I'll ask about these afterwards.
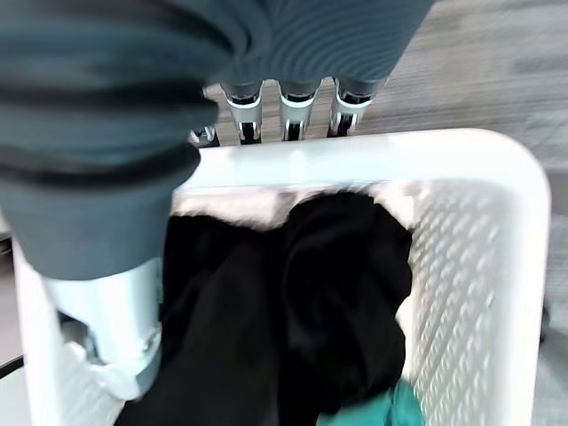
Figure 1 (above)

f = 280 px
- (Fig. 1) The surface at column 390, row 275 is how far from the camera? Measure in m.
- About 0.194 metres
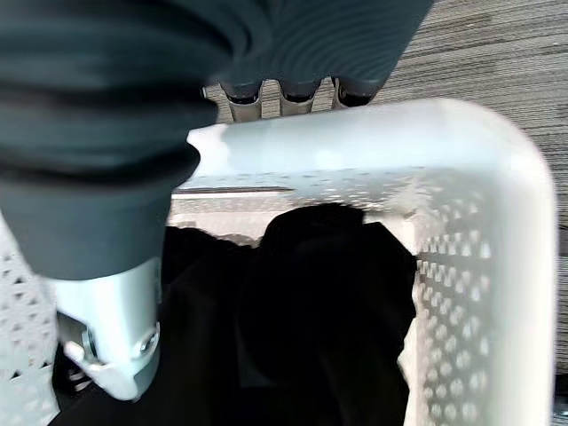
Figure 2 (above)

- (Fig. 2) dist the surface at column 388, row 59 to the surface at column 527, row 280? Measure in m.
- About 0.089 metres
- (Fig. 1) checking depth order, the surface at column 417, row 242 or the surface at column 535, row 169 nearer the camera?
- The surface at column 535, row 169
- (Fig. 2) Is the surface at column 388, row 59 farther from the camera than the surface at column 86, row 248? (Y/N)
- Y
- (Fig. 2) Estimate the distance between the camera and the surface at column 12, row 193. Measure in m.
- About 0.045 metres
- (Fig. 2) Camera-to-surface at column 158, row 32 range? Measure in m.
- About 0.037 metres
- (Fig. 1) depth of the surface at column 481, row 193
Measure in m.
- About 0.119 metres
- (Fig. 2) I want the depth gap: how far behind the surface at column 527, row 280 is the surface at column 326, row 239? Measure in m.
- About 0.107 metres
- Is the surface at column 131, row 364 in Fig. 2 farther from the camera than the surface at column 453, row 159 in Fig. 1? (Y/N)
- N
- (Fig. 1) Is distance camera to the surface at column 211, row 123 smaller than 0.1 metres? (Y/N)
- Y
